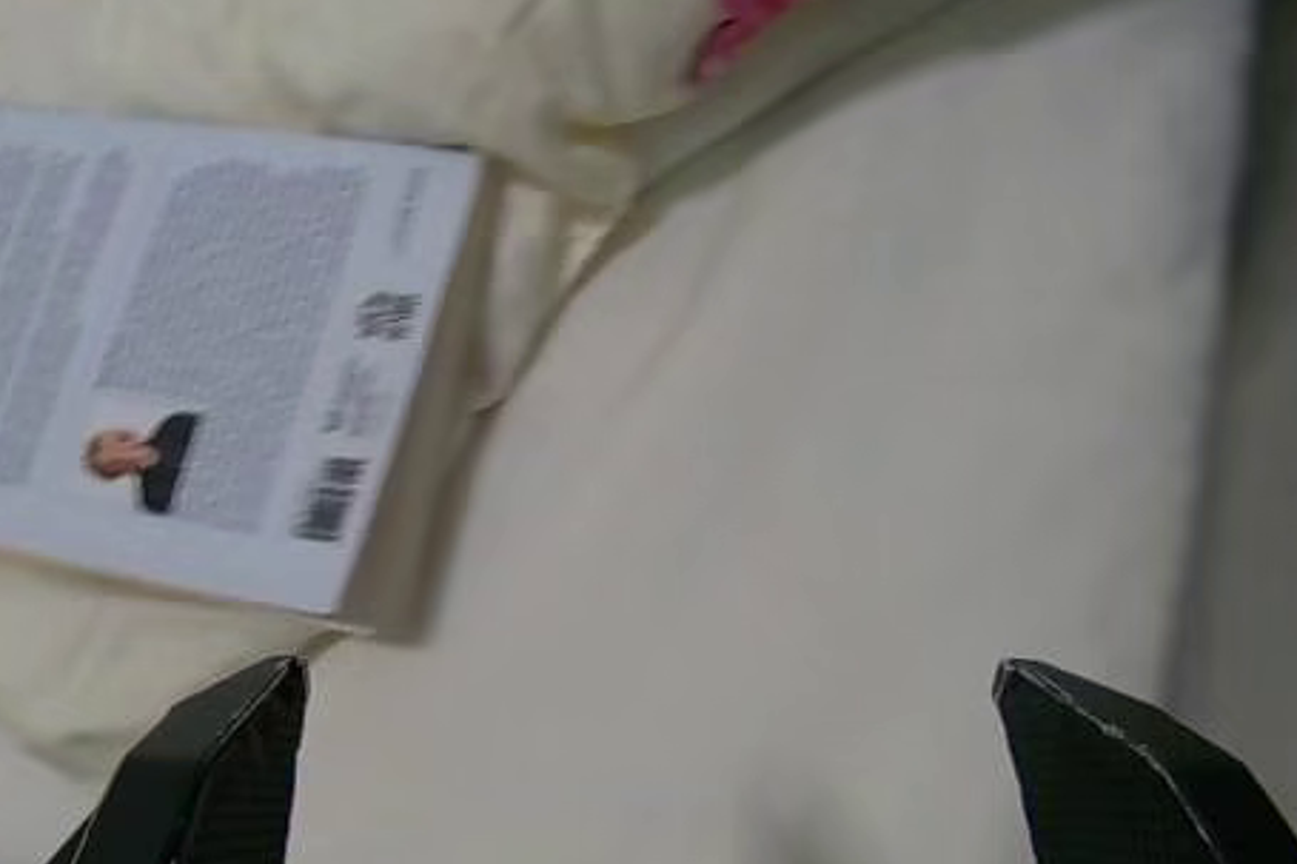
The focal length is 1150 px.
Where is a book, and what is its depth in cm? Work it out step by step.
Pixel: (129, 355)
Opposite edges: (86, 569), (167, 123)
Size in the image = sqrt((167 - 86)**2 + (569 - 123)**2) = 453 px
Physical size ~ 13.7 cm
Distance from the camera = focal length * physical size / size in the image = 1150 * 13.7 / 453 = 34.8 cm
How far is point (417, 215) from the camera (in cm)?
31.8
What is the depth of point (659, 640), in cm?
30.0
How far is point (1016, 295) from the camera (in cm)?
31.5
